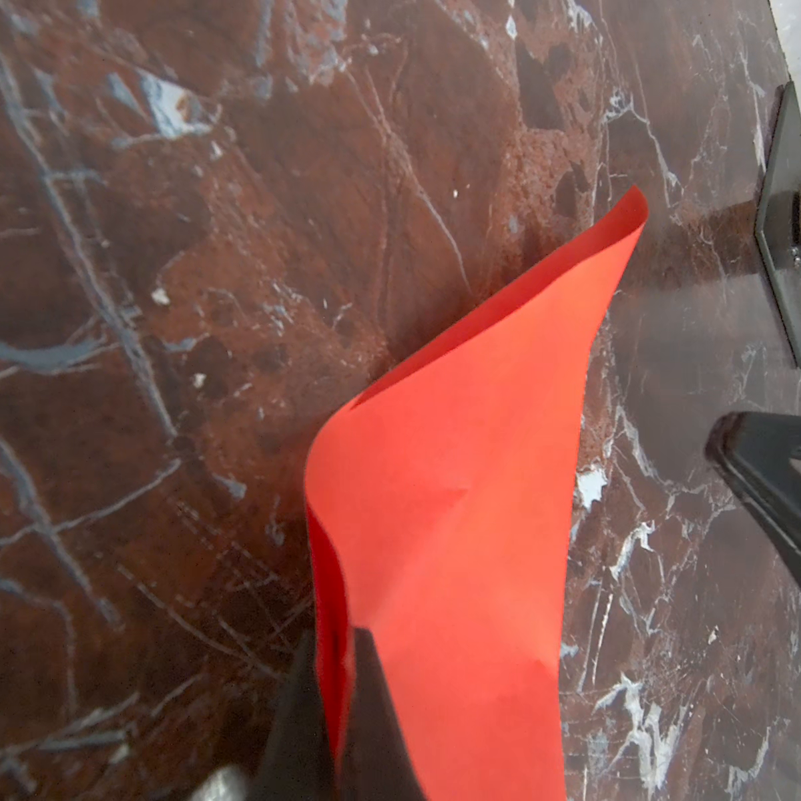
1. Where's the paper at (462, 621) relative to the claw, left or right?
right
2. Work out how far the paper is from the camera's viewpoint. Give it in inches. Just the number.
4.7
